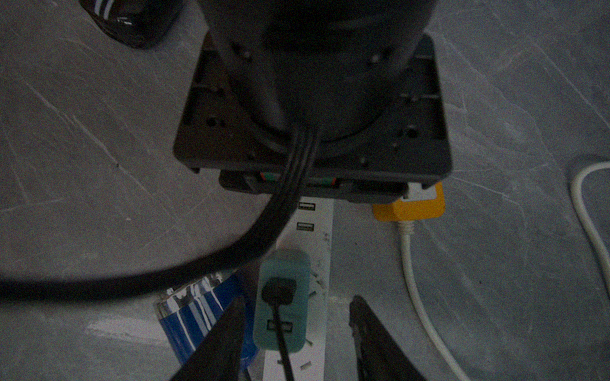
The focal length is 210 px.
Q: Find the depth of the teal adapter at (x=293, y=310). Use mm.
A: 112 mm
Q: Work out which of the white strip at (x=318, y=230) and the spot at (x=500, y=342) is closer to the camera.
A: the white strip at (x=318, y=230)
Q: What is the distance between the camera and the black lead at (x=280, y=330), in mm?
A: 94 mm
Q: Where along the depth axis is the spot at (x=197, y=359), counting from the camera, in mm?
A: 63 mm
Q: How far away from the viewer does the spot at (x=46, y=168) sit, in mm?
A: 157 mm
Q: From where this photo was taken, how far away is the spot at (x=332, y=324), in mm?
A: 178 mm
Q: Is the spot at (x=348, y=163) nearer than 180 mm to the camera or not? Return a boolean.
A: true
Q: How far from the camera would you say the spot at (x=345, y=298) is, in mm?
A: 183 mm
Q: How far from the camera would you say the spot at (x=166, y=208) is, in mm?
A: 168 mm
